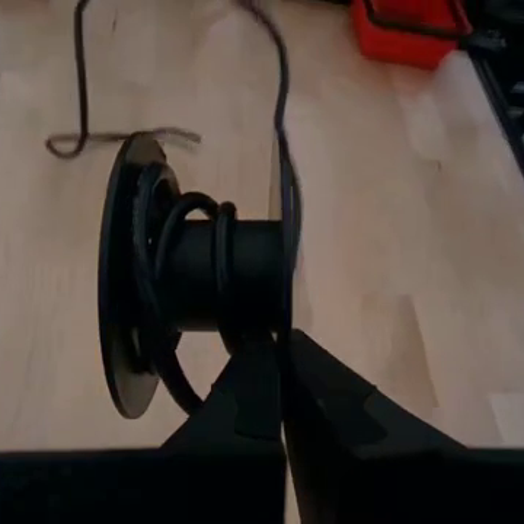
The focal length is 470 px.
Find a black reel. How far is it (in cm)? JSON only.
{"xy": [194, 274], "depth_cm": 11.4}
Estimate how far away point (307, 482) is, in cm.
7.8
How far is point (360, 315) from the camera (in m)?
0.355
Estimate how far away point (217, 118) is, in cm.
43.5
